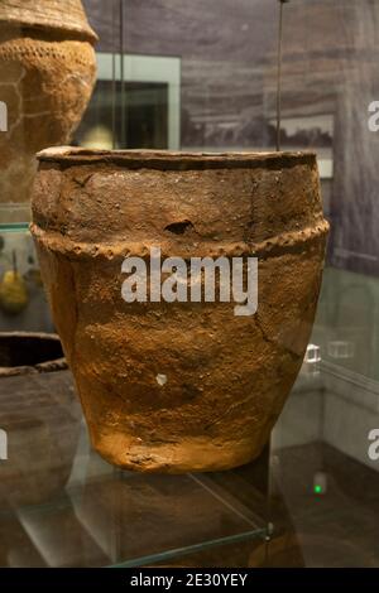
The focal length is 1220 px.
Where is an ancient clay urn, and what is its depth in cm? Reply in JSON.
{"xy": [178, 345], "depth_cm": 127.7}
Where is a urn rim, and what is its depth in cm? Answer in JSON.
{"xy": [173, 159], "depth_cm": 123.5}
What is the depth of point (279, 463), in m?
1.47
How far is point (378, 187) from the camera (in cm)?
166.0
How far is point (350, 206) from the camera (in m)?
1.69
